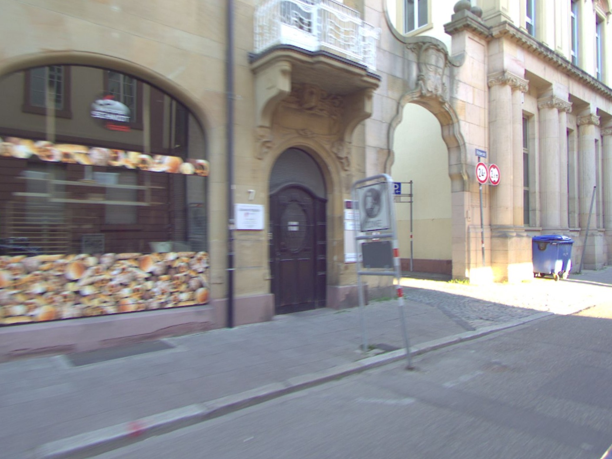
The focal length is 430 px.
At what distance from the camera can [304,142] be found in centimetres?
795

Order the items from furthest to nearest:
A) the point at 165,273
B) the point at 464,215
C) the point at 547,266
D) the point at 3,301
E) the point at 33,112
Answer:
the point at 547,266
the point at 464,215
the point at 33,112
the point at 165,273
the point at 3,301

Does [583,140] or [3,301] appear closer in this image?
[3,301]

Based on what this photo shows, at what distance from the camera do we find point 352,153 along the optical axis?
8.72 metres

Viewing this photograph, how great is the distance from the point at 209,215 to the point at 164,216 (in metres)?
2.90

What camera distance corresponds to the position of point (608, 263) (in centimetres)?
1934

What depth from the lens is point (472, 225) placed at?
12.4 metres

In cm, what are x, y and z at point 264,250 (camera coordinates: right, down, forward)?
(-70, 34, 723)

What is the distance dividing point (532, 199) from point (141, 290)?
1411cm

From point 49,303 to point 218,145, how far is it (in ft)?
10.5

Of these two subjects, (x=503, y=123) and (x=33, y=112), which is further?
(x=503, y=123)

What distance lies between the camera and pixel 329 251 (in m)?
8.62

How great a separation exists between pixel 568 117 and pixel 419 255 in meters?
7.21

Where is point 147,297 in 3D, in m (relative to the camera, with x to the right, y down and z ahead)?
(-2.29, 0.94, 6.10)

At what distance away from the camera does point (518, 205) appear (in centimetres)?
1346

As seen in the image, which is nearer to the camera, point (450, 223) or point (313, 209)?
point (313, 209)

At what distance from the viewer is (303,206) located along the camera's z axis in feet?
27.1

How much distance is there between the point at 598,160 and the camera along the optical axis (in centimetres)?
1793

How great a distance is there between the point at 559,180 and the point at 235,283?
1333 centimetres

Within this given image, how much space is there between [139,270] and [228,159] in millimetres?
2130

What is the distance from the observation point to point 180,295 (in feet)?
21.3

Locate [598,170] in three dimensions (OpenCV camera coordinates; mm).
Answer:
(12939, -2530, 20027)

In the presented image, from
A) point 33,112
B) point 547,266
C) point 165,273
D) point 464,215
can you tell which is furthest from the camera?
point 547,266
